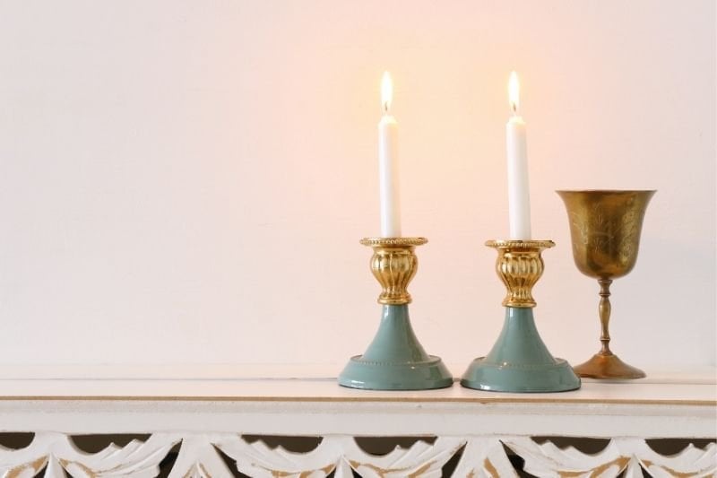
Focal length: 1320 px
Q: Quick question, how long is the brass goblet in m? A rough figure will do. Format: JSON
A: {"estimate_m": 0.2}
Q: Which has the bigger maximum extent, the goblet foot or the teal candlestick base near (394, 327)? Format: JSON
A: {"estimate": "teal candlestick base"}
Q: In this picture, how far from the camera is the green ceramic base near (520, 361) in m? A rough figure will do. Format: JSON
A: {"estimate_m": 1.2}
Q: How wide must the gripper open to fit around the green ceramic base near (520, 361) in m? A rough figure will do. Format: JSON
A: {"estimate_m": 0.1}
